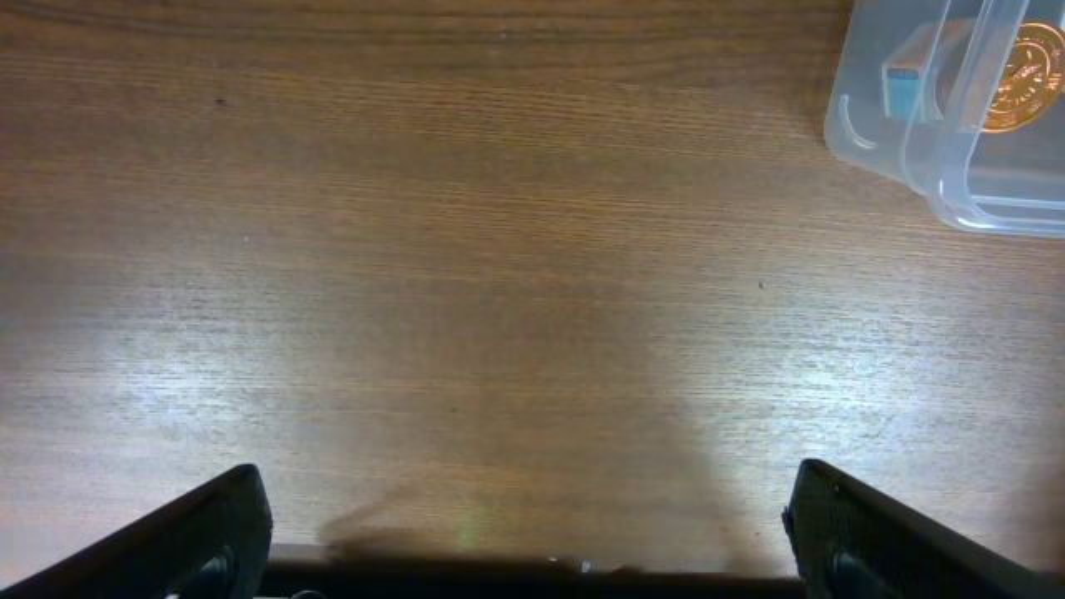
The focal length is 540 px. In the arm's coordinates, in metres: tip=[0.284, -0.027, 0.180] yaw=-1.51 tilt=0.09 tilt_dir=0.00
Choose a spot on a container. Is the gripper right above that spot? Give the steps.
Container: at (952, 60)
Where the gripper would land: (531, 232)
Error right in the picture ≈ 0.131 m
Error up in the picture ≈ 0.077 m
Picture right, in the arm's axes = (cos(yaw), sin(yaw)) = (cos(-1.51), sin(-1.51)) = (0.061, -0.998)
Picture up, in the arm's axes = (-sin(yaw), cos(yaw)) = (0.998, 0.061)
Move = error right × picture right + error up × picture up = 0.131 × (0.061, -0.998) + 0.077 × (0.998, 0.061) = (0.085, -0.126) m
New position = tip + move = (0.284, -0.027) + (0.085, -0.126) = (0.369, -0.153) m
Length of the move = √(0.085² + (-0.126)²) = 0.152 m
Lined up (within 0.02 m)? 0.152 ≥ 0.02, so no
